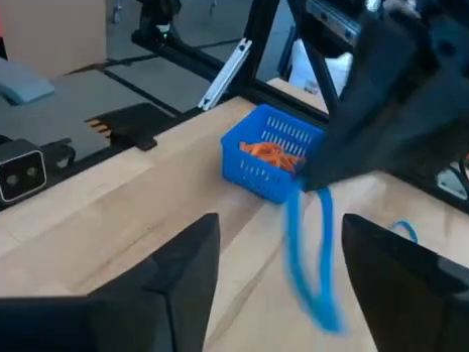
1. Is the blue basket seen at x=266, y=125 at a distance of less than 0.7 m from the tips of the gripper fingers?
yes
